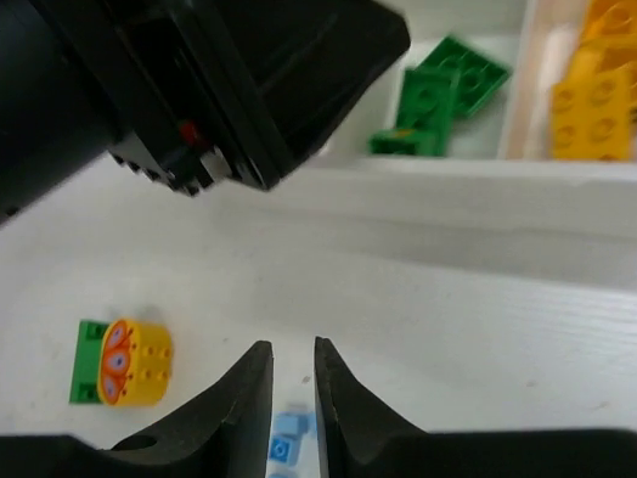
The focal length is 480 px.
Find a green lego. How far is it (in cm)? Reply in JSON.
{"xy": [90, 330], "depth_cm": 36.2}
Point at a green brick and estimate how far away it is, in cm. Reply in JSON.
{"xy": [406, 141], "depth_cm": 25.0}
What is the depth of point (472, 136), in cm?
27.8
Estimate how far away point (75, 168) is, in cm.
13.5
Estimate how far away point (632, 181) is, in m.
0.159
